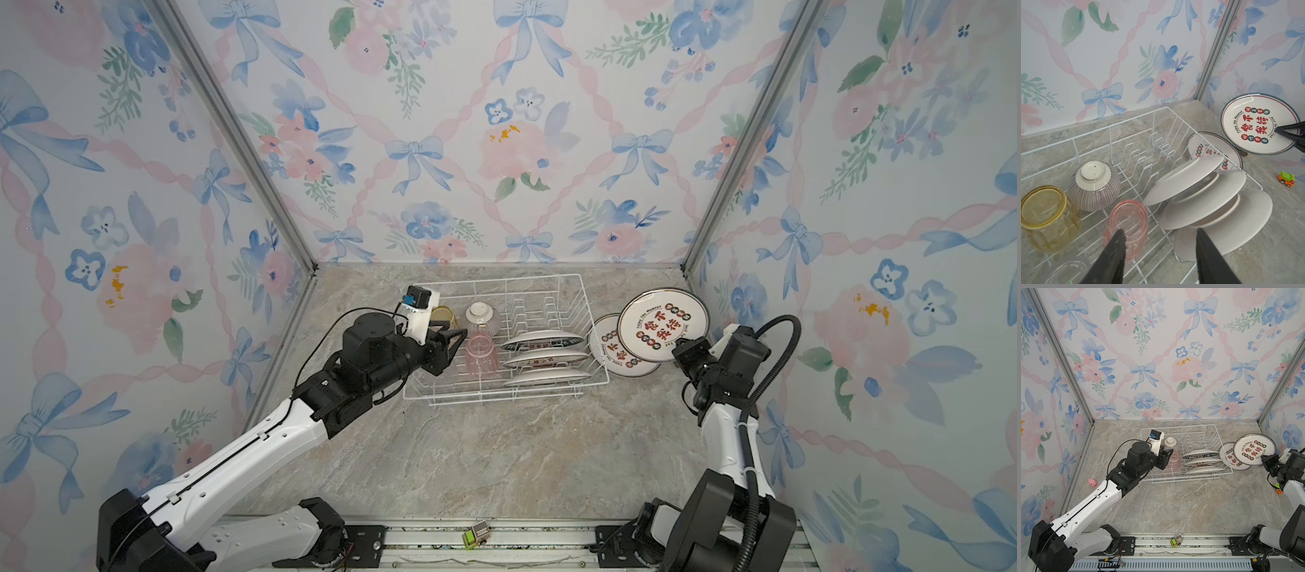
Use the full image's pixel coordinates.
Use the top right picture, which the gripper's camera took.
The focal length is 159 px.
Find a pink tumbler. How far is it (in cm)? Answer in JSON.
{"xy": [1129, 221], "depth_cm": 25.5}
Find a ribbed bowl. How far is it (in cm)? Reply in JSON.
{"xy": [1094, 185], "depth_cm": 32.0}
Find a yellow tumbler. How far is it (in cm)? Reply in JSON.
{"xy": [1047, 216], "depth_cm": 23.2}
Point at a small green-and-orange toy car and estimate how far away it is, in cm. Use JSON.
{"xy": [1286, 178], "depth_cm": 53.6}
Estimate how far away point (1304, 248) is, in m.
0.411
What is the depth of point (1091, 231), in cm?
33.1
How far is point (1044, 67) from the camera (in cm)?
40.5
